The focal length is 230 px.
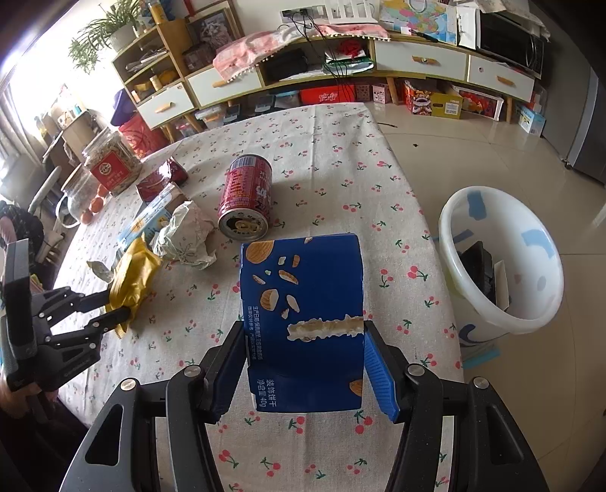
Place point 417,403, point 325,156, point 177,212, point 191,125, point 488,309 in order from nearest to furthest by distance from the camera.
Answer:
point 417,403 → point 488,309 → point 177,212 → point 325,156 → point 191,125

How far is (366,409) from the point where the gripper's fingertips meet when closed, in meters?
0.077

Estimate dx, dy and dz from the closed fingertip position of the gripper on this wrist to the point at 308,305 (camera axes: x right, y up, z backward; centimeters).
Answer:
(0.1, 1.9, 2.3)

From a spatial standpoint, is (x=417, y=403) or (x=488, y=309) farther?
(x=488, y=309)

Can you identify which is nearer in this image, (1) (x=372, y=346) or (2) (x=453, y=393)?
(2) (x=453, y=393)

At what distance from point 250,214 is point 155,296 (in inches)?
5.82

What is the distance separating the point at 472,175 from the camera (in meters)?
0.621

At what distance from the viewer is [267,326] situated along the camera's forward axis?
0.351 feet

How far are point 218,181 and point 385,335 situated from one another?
286 millimetres

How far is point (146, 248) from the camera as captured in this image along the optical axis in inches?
7.68

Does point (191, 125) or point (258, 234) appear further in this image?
point (191, 125)

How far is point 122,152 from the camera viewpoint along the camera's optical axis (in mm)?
344

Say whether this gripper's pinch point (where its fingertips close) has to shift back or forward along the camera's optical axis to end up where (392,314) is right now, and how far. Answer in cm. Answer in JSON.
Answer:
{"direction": "forward", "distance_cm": 4.2}

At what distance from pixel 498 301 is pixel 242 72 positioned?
4.096 feet

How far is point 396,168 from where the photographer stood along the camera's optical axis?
252 mm

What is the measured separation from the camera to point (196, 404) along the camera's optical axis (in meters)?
0.060

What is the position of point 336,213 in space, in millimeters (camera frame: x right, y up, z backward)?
(31, 52, -225)

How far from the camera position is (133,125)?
981mm

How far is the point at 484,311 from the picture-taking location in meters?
0.159

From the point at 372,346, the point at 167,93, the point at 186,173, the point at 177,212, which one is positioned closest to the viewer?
the point at 372,346

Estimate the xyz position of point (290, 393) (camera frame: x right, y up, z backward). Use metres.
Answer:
(-0.007, -0.062, -0.102)

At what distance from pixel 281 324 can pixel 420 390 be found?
6.7 cm

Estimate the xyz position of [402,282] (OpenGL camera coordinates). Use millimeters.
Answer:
(82, -13, -183)

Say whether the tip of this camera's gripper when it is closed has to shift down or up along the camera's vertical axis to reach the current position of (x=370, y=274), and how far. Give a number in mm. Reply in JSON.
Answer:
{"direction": "up", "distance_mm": 30}

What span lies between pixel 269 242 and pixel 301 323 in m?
0.041

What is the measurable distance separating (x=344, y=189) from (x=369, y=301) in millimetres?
128

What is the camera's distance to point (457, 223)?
263mm
